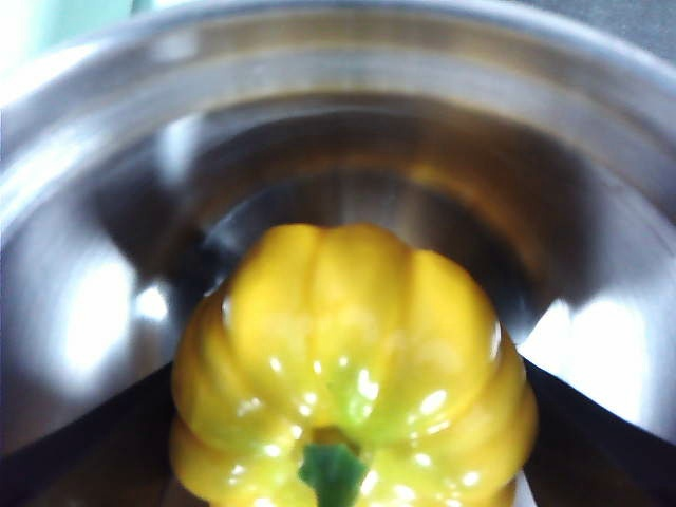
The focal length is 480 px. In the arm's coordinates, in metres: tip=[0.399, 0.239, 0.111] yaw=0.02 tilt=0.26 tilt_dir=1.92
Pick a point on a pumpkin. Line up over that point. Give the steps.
Pumpkin: at (355, 371)
Going straight down, the gripper lands at: (350, 366)
Offset right in the image ≈ 0.003 m
Offset up in the image ≈ 0.018 m
Image right, in the arm's axes = (cos(yaw), sin(yaw)) = (cos(0.02), sin(0.02)) = (1.000, 0.020)
Image up, in the arm's axes = (-sin(yaw), cos(yaw)) = (-0.020, 1.000)
Move = offset right * image right + offset up * image up = 0.003 * (1.000, 0.020) + 0.018 * (-0.020, 1.000) = (0.003, 0.018) m
Goal = tip + move = (0.399, 0.239) + (0.003, 0.018) = (0.402, 0.257) m
Length of the move = sqrt(0.003^2 + 0.018^2) = 0.018 m
Lined up already (within 0.02 m)? 0.018 < 0.02, so yes
